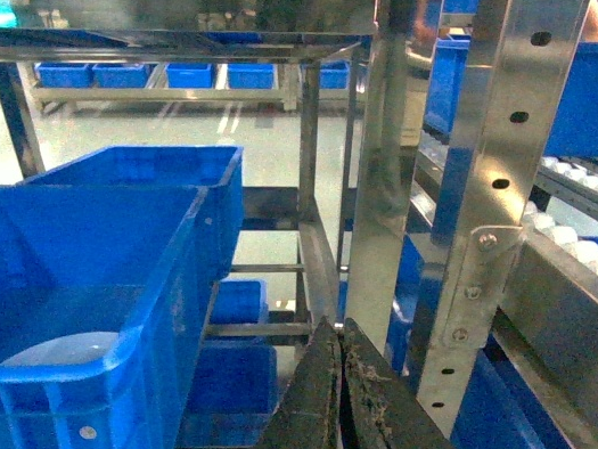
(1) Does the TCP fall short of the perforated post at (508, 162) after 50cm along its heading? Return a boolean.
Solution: False
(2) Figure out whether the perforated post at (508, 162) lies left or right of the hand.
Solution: Right.
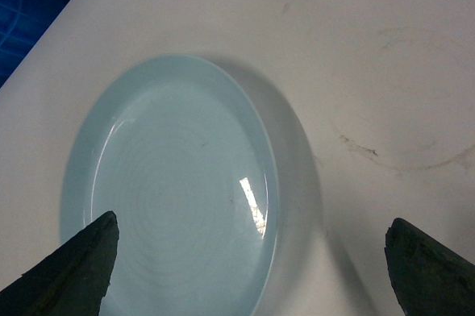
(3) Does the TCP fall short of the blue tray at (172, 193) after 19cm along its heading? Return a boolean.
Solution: False
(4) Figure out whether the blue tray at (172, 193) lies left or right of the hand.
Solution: Left.
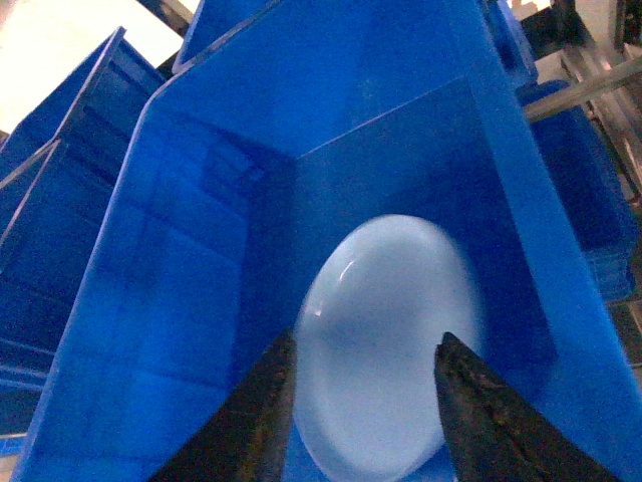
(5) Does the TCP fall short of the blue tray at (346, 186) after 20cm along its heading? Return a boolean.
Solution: True
